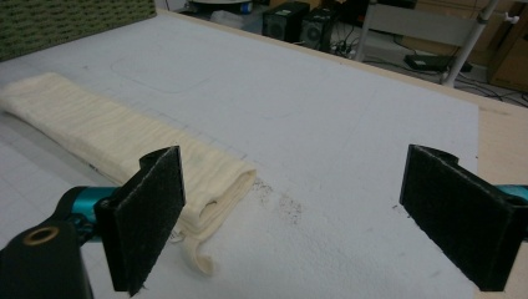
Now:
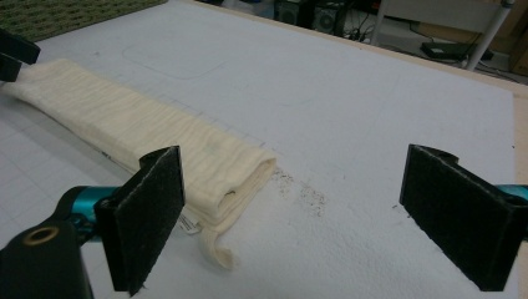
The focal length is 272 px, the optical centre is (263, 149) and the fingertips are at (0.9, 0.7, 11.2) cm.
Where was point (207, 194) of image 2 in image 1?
[189, 204]
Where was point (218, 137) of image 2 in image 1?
[202, 150]
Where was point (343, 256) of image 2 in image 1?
[316, 260]
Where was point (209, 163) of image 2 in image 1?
[192, 175]
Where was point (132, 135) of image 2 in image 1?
[119, 148]
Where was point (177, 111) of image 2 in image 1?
[163, 125]
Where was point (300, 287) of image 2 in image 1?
[276, 290]
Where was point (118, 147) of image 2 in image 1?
[106, 160]
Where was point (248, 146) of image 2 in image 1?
[230, 158]
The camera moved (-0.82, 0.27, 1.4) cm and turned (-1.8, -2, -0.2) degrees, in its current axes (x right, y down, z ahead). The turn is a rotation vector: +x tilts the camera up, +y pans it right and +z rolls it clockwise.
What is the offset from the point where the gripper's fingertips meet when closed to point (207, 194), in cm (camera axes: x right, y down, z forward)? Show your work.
Match in image 1: (189, 204)
Lens distortion: small
With the camera's turn undone = (189, 204) rotated by (1.8, 2, 0.2) degrees = (199, 194)
Parallax in x = 199 - 207 = -8 px, too small to triangulate
Depth by eye: about 17.2 cm
Right of the camera = (x - centre x) * depth / focal length = (207 - 263) * 17.2 / 272 = -3.5 cm
Down from the camera = (y - centre y) * depth / focal length = (194 - 149) * 17.2 / 272 = 2.8 cm
Offset = (right, down, depth) - fingertips = (-3.5, 2.8, 17.2) - (0.9, 0.7, 11.2) = (-4.4, 2.1, 6.0) cm
Is that point where the fingertips would close? no
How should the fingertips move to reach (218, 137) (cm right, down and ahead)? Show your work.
Match in image 1: (202, 150)
Lens distortion: small
With the camera's turn undone = (202, 150) rotated by (1.8, 2, 0.2) degrees = (212, 141)
Parallax in x = 212 - 218 = -6 px, too small to triangulate
Depth by eye: about 21.7 cm
Right of the camera = (x - centre x) * depth / focal length = (218 - 263) * 21.7 / 272 = -3.6 cm
Down from the camera = (y - centre y) * depth / focal length = (137 - 149) * 21.7 / 272 = -1.0 cm
Offset = (right, down, depth) - fingertips = (-3.6, -1.0, 21.7) - (0.9, 0.7, 11.2) = (-4.5, -1.7, 10.5) cm
Is that point where the fingertips would close? no
